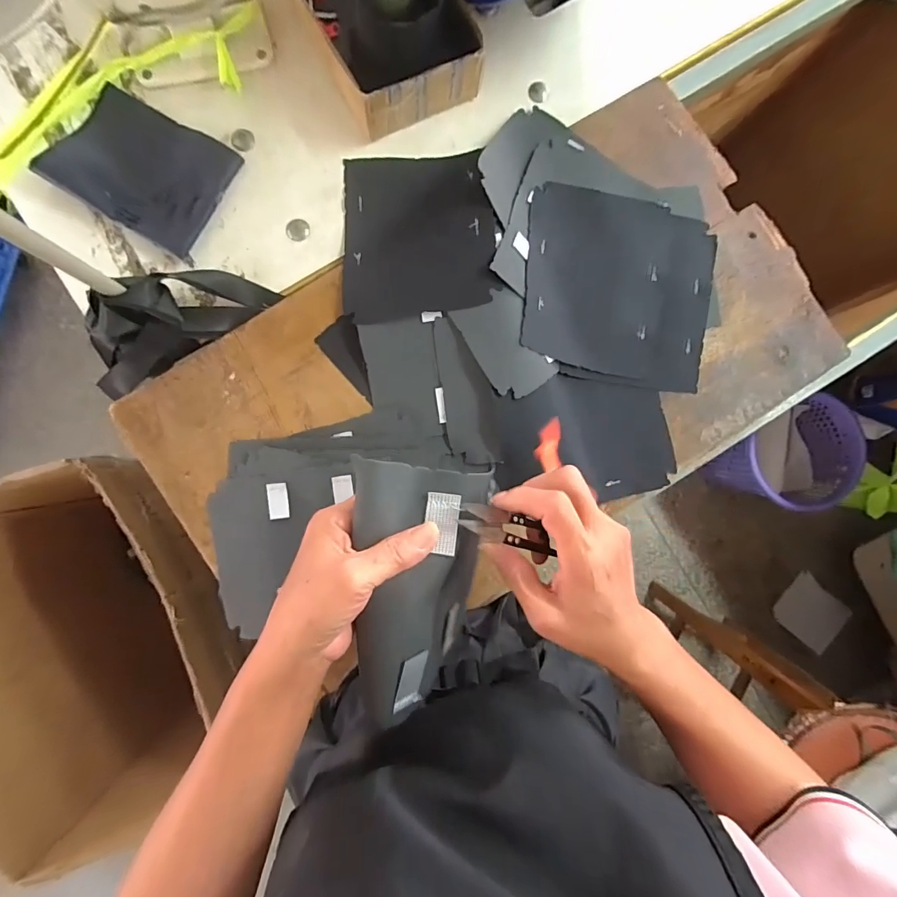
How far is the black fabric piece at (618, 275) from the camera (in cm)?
47.9
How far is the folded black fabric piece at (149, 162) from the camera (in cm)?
46.2
